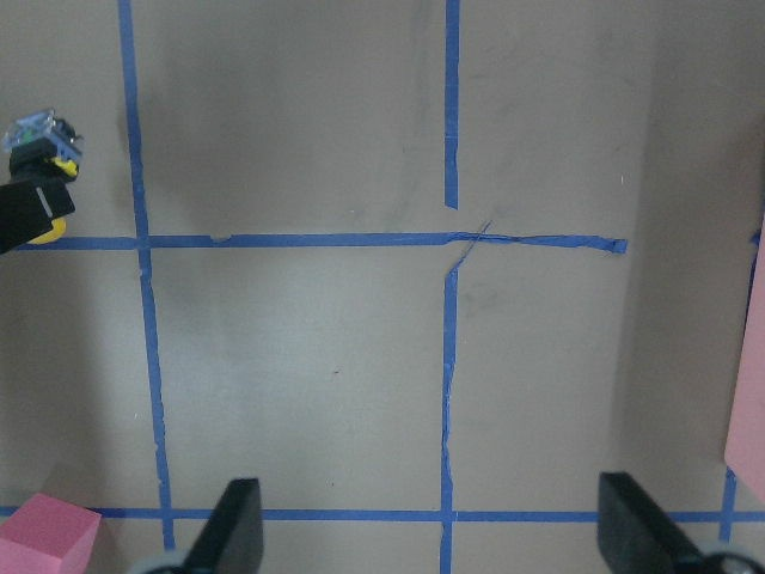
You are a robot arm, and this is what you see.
Question: Identify whether the pink cube at [49, 535] is left or right of the gripper in the image. Tell me briefly.
Answer: My answer: left.

Question: Would a 10 centimetres advance of the TCP along its approach vector fall short of the pink cube at [49, 535]? Return a boolean.
Answer: True

Question: Given the wrist camera frame, should the end effector be moved up or down to point directly at the pink cube at [49, 535]? Tell me briefly.
Answer: In the picture, down.

